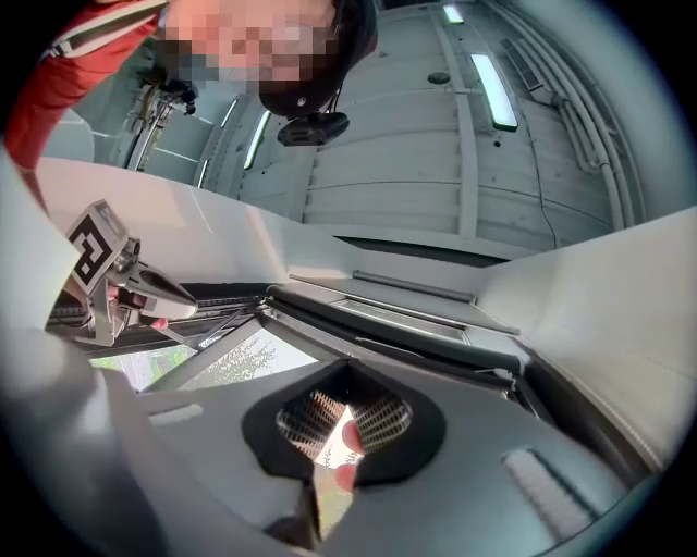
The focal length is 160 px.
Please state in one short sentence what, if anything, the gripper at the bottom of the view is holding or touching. The gripper does not clearly appear to be holding any object, although reddish rounded shapes are visible through the opening between its jaws.
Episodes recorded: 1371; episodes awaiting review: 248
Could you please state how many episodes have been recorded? A total of 1371 episodes have been recorded.
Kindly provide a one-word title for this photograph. Workshop
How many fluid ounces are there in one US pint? There are 16 US fluid ounces in one US pint.
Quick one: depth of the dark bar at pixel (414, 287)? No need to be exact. 95 cm
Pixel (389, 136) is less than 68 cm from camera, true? nope
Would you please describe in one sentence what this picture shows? A fisheye view shows a gripper in the foreground, another handheld device bearing a black-and-white square marker, pale panels, and a person in red wearing a dark cap beneath a ceiling with strip lights.
